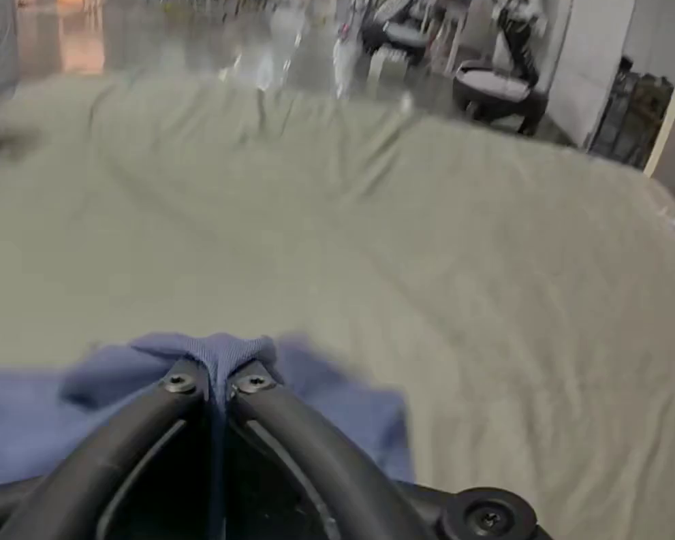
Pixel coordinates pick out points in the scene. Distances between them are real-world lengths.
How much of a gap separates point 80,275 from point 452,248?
1.616 feet

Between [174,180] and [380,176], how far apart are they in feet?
1.15

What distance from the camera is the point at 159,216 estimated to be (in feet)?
1.52

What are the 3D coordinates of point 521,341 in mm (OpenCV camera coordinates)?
(231, 95, 461)

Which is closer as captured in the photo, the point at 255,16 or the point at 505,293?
the point at 505,293

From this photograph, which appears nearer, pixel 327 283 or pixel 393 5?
pixel 327 283

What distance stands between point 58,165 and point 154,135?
191 mm

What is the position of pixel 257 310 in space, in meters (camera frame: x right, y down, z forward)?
(-0.082, 0.044, 0.403)

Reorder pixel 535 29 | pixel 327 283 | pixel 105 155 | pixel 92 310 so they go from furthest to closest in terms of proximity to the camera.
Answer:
pixel 535 29 > pixel 105 155 > pixel 327 283 > pixel 92 310

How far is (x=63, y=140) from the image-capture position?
21.05 inches

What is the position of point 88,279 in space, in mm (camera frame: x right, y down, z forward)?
(-265, 20, 360)

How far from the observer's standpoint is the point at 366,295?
1.501 feet

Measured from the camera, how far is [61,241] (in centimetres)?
38.3

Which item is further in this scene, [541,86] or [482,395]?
[541,86]

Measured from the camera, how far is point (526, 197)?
76.0 cm

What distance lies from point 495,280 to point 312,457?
0.51 meters

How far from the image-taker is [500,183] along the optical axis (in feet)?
2.54

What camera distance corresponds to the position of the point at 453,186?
28.12 inches

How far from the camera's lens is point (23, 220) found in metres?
0.38

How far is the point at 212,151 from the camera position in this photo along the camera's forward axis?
2.013 ft

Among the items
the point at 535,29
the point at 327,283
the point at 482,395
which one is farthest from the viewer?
the point at 535,29

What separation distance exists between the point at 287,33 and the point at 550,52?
2982 millimetres

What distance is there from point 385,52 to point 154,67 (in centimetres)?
199.6
